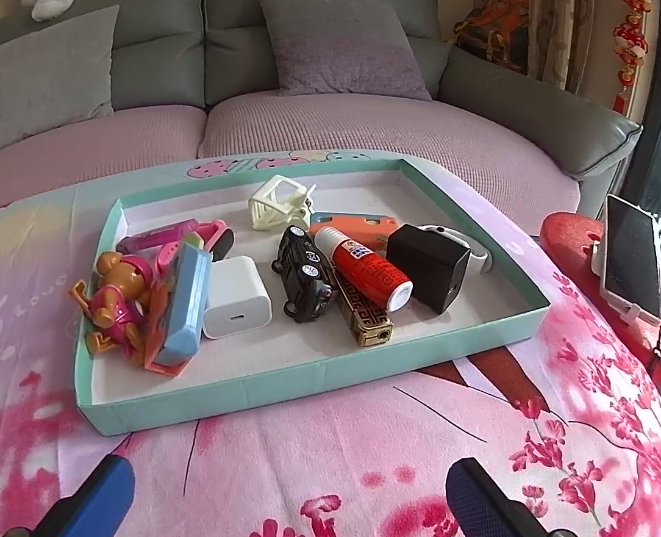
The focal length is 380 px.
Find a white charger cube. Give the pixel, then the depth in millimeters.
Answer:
(233, 296), 209 millimeters

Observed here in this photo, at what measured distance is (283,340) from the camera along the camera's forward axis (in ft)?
0.725

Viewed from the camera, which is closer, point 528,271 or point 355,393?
point 355,393

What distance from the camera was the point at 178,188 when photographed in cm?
32.8

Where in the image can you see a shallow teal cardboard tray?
(311, 371)

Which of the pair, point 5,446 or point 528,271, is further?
point 528,271

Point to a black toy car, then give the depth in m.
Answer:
[302, 277], 0.218 m

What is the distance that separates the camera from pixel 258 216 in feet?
1.011

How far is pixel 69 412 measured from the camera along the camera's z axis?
0.164 metres

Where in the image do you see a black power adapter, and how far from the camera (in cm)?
(428, 266), 23.7 cm

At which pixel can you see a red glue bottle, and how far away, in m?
(369, 268), 0.224 m

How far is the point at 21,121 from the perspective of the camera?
65.5 centimetres

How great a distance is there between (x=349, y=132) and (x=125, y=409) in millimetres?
556

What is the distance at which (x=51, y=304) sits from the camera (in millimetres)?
235

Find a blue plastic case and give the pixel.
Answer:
[185,302]

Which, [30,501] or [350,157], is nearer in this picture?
[30,501]

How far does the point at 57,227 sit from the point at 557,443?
18.71 inches

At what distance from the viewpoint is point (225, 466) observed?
15.3cm

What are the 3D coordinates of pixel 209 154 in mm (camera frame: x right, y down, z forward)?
(-190, -193, 575)

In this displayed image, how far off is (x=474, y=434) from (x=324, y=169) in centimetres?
28.0

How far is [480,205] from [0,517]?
19.10 inches

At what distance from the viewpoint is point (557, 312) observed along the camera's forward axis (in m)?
0.259

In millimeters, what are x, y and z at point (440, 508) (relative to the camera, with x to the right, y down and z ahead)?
(54, 106, 141)
